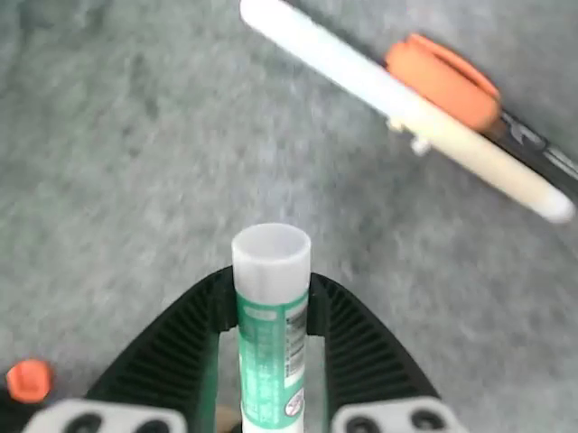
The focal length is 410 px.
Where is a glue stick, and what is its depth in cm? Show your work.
Position in the image: (269, 403)
Endpoints: (239, 328), (305, 328)
Size in pixels = 305 − 239 = 66 px
Real size ≈ 1.9 cm
Distance from the camera = focal length × real size ÷ size in pixels = 410 × 1.9 ÷ 66 = 11.8 cm
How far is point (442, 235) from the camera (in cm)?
17.2
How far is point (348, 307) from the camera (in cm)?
11.3
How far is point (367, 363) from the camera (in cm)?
9.2
